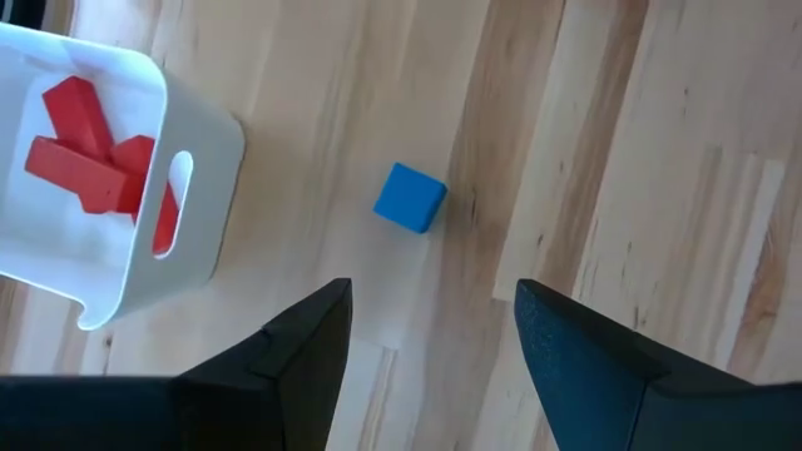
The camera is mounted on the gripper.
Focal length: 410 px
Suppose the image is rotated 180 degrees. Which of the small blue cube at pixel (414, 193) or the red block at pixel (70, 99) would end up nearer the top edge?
The small blue cube.
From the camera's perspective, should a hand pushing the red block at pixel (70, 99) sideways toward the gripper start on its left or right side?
Left.
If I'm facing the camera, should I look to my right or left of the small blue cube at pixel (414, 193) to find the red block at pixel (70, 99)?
Right.
